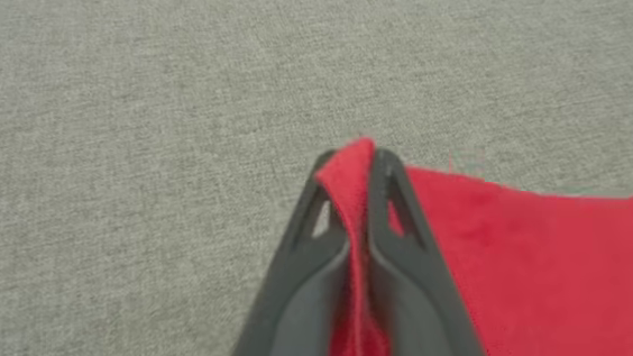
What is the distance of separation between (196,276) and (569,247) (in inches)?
4.10

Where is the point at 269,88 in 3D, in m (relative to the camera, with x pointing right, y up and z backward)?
(-0.016, 0.032, -0.194)

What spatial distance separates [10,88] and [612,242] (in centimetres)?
20.4

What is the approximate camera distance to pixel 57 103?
0.19 m

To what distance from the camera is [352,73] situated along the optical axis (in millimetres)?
199

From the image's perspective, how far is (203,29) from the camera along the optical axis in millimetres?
217

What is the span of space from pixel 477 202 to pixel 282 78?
3.24 inches

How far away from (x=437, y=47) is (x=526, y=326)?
0.11 m

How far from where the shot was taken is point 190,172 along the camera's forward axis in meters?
0.17

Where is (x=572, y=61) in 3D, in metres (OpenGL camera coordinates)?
(0.100, 0.045, -0.204)

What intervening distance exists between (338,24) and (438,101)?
0.06 metres

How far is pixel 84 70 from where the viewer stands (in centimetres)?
20.0

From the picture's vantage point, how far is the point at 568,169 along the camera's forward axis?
17.3 cm

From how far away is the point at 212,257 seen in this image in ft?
0.51

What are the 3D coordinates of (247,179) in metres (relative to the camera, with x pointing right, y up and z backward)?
(-0.021, 0.000, -0.169)

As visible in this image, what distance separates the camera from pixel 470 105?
0.620ft

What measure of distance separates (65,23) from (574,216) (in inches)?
8.03

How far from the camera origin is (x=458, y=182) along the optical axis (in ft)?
0.55
